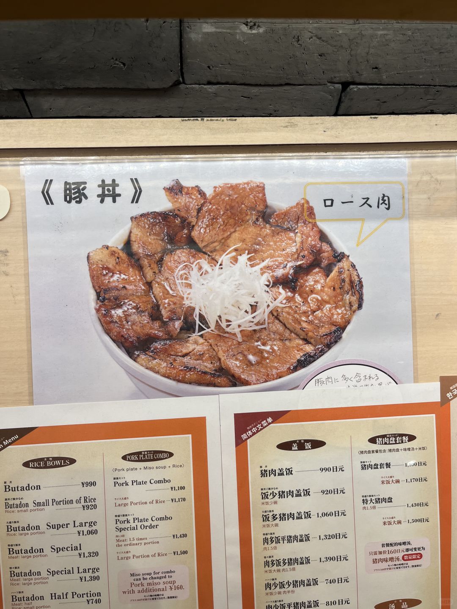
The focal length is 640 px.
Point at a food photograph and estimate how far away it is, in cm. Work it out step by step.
Location: (214, 274)
Endpoints: (31, 283), (408, 265)
Span in pixels = sqrt((408 - 31)^2 + (283 - 265)^2) = 377 px
Actual span ≈ 41.7 cm
Distance = focal length * actual span / span in pixels = 640 * 41.7 / 377 = 70.8 cm
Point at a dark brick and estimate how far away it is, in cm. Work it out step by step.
Location: (185, 102)
Endpoints: (27, 102), (337, 99)
Span in pixels = sqrt((337 - 27)^2 + (102 - 99)^2) = 310 px
Actual span ≈ 34.7 cm
Distance = focal length * actual span / span in pixels = 640 * 34.7 / 310 = 71.6 cm
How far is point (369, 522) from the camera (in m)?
0.712
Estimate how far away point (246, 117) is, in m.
0.695
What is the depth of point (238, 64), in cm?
71.0
